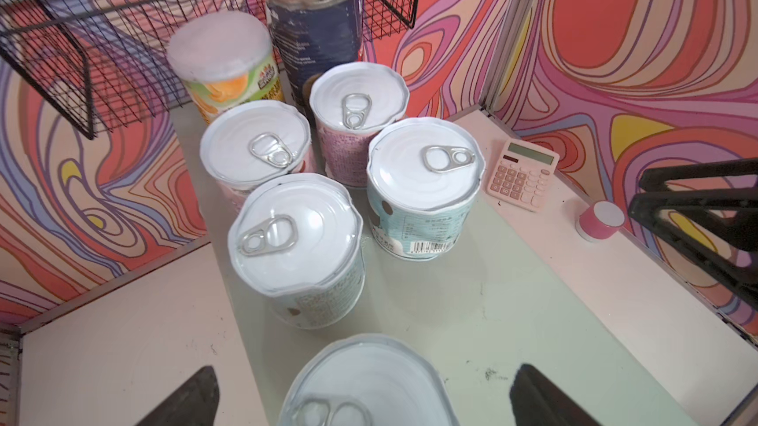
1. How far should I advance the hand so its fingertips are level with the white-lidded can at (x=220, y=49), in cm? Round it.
approximately 18 cm
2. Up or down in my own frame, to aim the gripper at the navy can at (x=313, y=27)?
up
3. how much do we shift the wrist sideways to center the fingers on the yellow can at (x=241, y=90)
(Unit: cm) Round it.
left 9 cm
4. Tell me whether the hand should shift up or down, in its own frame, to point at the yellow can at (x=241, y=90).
up
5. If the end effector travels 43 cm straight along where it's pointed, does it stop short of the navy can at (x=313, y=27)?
no
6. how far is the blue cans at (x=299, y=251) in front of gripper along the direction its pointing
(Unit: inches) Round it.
approximately 3 in
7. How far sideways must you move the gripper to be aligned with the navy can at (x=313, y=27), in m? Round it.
left 0.03 m
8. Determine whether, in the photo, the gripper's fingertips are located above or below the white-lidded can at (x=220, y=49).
below
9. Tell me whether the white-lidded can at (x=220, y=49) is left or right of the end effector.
left
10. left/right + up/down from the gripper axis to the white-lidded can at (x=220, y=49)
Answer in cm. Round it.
left 10 cm, up 9 cm
